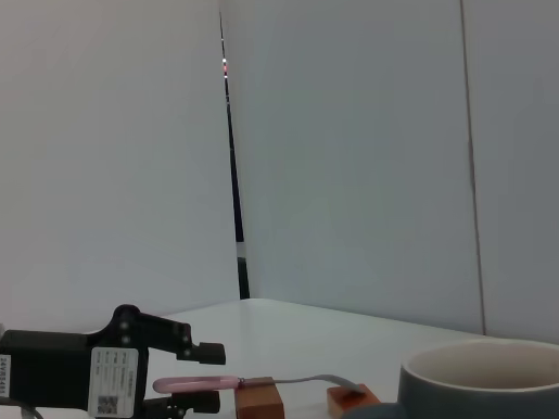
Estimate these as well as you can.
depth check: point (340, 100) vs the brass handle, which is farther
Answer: Brass handle not visible.
Compute the norm of the vector from point (266, 43) to point (369, 10).
Answer: 19 cm.
Point to a pink handle, then give the depth in centimetres.
Answer: (193, 384), 47 cm
